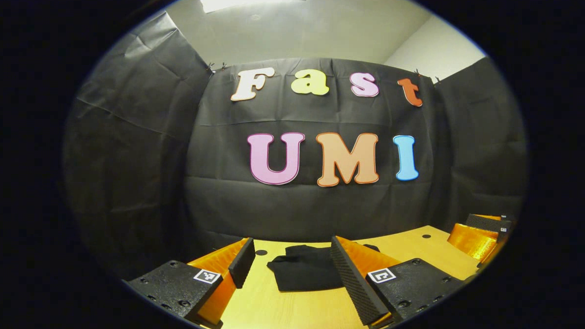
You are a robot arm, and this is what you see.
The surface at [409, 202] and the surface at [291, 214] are 663 millimetres apart.
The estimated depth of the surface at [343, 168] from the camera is 747 millimetres.
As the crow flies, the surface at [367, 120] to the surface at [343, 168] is 340 millimetres.
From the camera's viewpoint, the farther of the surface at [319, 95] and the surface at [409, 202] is the surface at [319, 95].
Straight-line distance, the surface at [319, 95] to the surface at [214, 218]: 990 millimetres.
